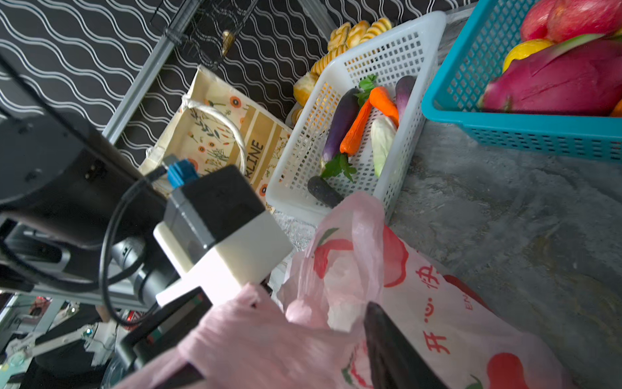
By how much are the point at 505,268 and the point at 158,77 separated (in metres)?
0.759

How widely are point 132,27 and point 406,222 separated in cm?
71.1

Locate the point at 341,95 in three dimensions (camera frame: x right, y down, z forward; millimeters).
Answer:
(70, -224, 537)

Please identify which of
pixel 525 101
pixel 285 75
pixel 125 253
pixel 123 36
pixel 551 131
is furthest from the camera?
pixel 285 75

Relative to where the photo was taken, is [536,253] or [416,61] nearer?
[536,253]

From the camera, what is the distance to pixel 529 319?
22.9 centimetres

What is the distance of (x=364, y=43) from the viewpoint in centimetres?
43.7

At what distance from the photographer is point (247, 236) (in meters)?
0.086

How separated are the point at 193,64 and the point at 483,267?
727 mm

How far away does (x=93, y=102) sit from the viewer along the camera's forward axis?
0.494 meters

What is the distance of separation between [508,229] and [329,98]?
404mm

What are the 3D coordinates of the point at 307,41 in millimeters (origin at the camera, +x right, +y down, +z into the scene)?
(-15, -483, 741)

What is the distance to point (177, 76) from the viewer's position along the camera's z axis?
568 millimetres

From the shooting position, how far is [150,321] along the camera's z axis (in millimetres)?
119

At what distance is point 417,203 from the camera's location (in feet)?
1.149

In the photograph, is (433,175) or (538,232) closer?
(538,232)

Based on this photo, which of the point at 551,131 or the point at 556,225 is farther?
the point at 556,225

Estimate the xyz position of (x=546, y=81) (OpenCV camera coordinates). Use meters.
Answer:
(0.228, -0.103, 0.225)

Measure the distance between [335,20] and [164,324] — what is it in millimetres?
864

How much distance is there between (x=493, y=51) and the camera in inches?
12.11

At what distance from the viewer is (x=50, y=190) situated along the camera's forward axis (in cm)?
9.9

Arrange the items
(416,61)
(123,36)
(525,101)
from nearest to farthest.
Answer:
(525,101)
(416,61)
(123,36)

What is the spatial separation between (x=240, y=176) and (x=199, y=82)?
1.530ft
